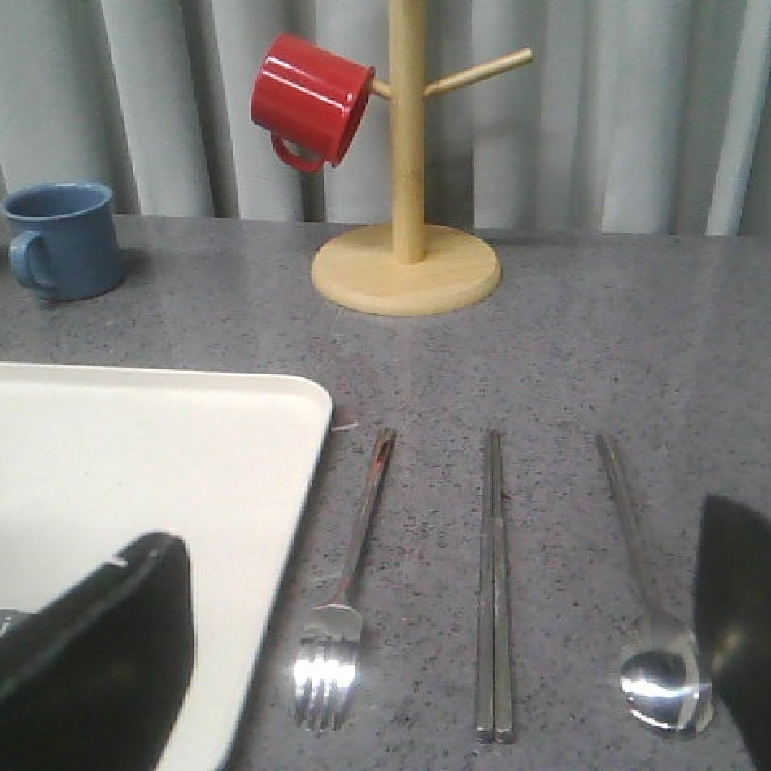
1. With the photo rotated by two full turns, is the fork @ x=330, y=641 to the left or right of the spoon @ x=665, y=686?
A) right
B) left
B)
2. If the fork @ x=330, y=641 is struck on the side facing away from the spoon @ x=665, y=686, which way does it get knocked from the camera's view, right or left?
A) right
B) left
A)
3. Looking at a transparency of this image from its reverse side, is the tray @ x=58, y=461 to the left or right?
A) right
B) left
A)
